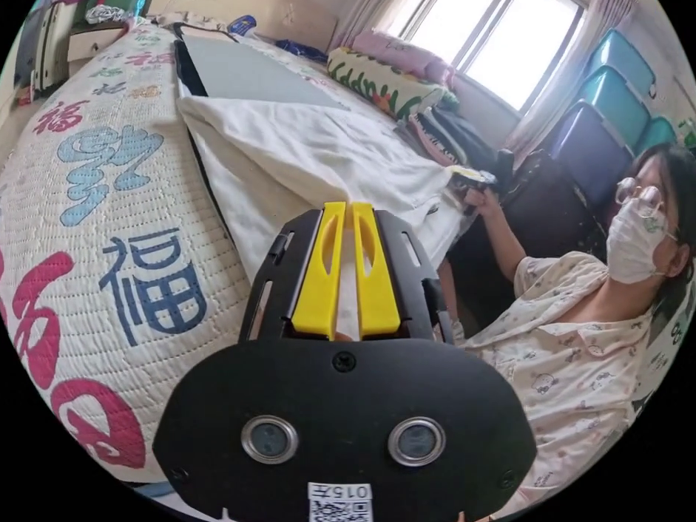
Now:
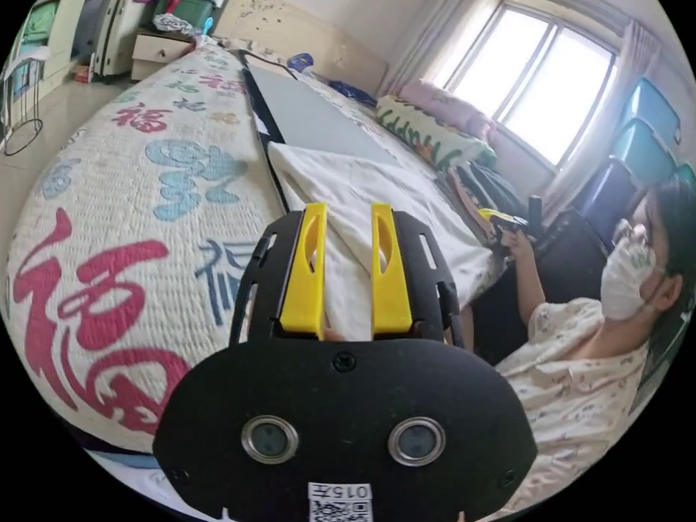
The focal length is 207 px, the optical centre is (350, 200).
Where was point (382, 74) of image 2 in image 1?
[332, 29]
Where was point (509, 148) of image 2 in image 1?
[471, 94]
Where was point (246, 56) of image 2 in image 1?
[182, 28]
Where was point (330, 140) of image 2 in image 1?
[270, 95]
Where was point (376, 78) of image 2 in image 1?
[327, 33]
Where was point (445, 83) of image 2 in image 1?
[400, 32]
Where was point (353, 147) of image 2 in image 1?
[298, 100]
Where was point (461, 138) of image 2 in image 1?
[421, 85]
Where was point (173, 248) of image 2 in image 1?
[77, 258]
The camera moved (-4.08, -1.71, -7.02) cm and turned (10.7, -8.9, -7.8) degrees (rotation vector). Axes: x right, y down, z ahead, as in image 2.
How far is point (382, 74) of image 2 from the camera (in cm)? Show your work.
In image 1: (332, 29)
Lens distortion: too large to triangulate
Depth by eye ≈ 279.4 cm
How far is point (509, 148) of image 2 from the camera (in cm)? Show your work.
In image 1: (471, 94)
Lens distortion: too large to triangulate
Depth by eye ≈ 159.0 cm
